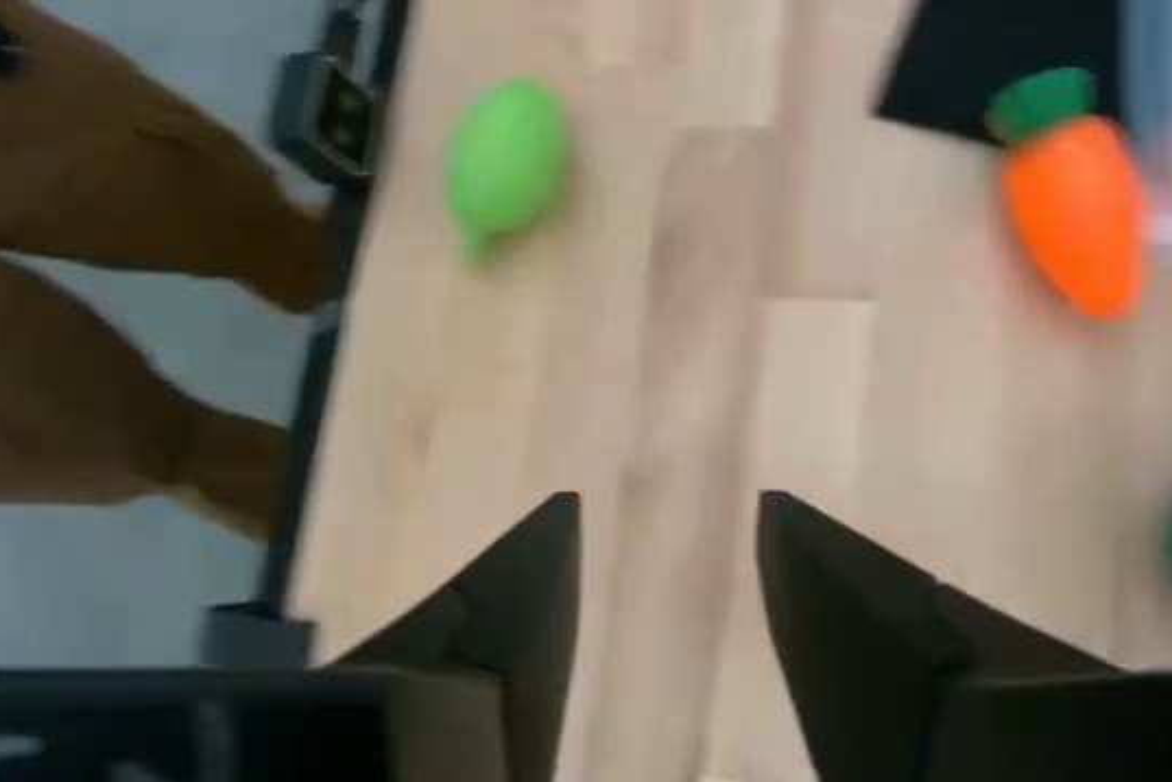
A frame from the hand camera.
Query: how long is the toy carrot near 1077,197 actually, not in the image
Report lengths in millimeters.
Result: 89
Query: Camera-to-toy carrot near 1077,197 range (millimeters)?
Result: 238
